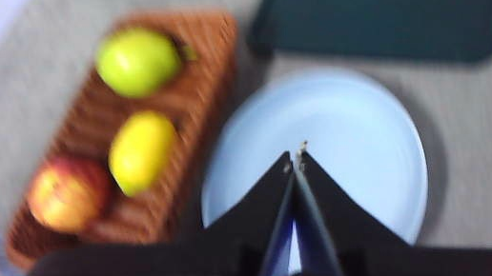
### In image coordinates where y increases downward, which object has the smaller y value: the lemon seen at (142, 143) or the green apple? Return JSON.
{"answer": "the green apple"}

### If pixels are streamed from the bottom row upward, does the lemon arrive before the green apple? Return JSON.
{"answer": "yes"}

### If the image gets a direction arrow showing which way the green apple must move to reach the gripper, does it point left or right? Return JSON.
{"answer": "right"}

